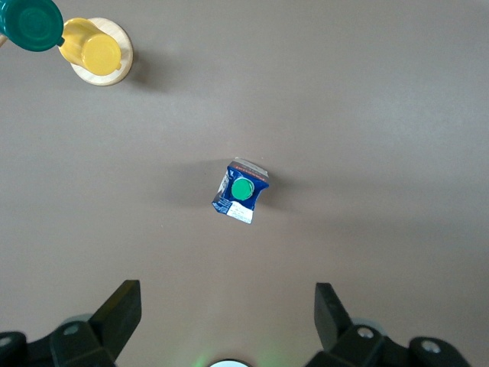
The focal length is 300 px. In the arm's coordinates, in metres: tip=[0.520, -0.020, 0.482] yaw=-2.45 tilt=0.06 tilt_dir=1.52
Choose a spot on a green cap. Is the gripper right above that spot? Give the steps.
Green cap: at (241, 190)
Where the gripper would land: (247, 202)
Gap right in the image ≈ -0.008 m
Gap up in the image ≈ 0.021 m
Image right, in the arm's axes = (cos(yaw), sin(yaw)) = (cos(-2.45), sin(-2.45)) = (-0.770, -0.638)
Image up, in the arm's axes = (-sin(yaw), cos(yaw)) = (0.638, -0.770)
Move = gap right × image right + gap up × image up = -0.008 × (-0.770, -0.638) + 0.021 × (0.638, -0.770) = (0.020, -0.011) m
New position = tip + move = (0.520, -0.020) + (0.020, -0.011) = (0.540, -0.031) m
Distance to move = √(0.020² + (-0.011)²) = 0.023 m
Lined up (within 0.02 m)? 0.023 ≥ 0.02, so no
